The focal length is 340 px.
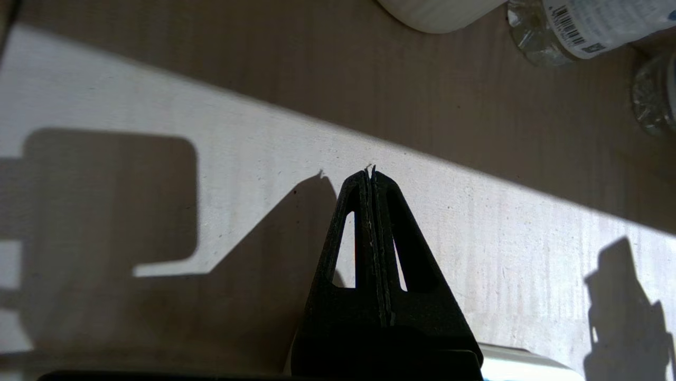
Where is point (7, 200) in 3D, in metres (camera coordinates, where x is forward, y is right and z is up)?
(0.105, -0.104, -0.001)

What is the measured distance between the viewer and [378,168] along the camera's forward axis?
170 mm

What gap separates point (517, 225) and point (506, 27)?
0.134 metres

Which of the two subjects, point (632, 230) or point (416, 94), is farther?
point (632, 230)

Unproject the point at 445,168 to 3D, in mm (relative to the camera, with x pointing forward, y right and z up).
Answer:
(192, 60, 15)

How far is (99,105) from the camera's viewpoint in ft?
0.390

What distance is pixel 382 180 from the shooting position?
0.115 m

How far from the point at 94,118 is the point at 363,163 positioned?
111mm

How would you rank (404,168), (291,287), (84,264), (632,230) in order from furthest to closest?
1. (632,230)
2. (404,168)
3. (291,287)
4. (84,264)

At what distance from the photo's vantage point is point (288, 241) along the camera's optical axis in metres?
0.145

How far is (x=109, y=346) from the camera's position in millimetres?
112

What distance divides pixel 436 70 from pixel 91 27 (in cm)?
16.6

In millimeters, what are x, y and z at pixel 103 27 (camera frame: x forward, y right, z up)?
(121, -85, 61)

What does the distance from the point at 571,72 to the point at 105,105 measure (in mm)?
305

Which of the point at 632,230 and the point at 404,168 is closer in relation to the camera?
the point at 404,168

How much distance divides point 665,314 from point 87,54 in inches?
16.40

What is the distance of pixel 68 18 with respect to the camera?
117 mm

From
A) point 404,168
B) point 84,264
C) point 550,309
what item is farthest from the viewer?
point 550,309

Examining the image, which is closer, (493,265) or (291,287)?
(291,287)

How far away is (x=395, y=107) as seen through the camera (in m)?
0.180

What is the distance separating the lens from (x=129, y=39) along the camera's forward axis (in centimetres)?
12.5

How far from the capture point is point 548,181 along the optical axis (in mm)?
233

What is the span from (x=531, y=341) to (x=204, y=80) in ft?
0.764
